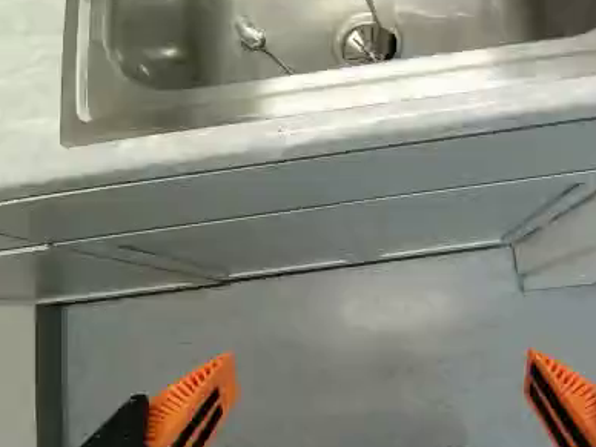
What's the depth of point <221, 303> in this frame (cm)? Roughly is fine. Say it as you would aloud.
one hundred twenty-five centimetres
Is point <86, 146> located more distant from the camera compared to point <370, 355>? Write 1 for yes and 0 for no.
0
point <337, 235> vs point <251, 226>, which is further away
point <337, 235>
the depth at point <191, 142> (cm)? Roughly is fine. Say it as you would aloud.
forty centimetres
What's the depth to point <527, 80> (cm)? Roughly is fine. Say it as you would aloud.
thirty-three centimetres
how far point <86, 146> from point <337, 235>
Answer in cm. Roughly is fine. Say it as you would aloud.
forty-four centimetres
